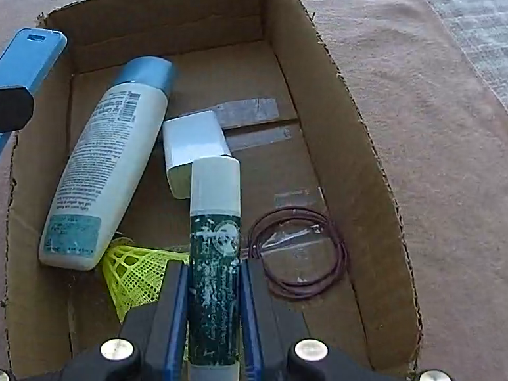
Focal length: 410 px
Q: If the white lotion bottle near [114, 146] and the white cap near [216, 176] were moved into a crowded drawer, which would need the larger clear patch, the white lotion bottle near [114, 146] or the white cap near [216, 176]?
A: The white lotion bottle
Q: After rotating the frame by 180°, which direction from the white lotion bottle near [114, 146], left or right, would you look to find the white cap near [216, 176]?
A: Left
Q: In a horizontally flipped copy of this image, which side of the white lotion bottle near [114, 146] would the white cap near [216, 176] be on, right or left?
A: Left
Q: Suppose a life-size photo of the white lotion bottle near [114, 146] is scaled to the real-world size of the white cap near [216, 176]. Does it get reduced?
A: Yes
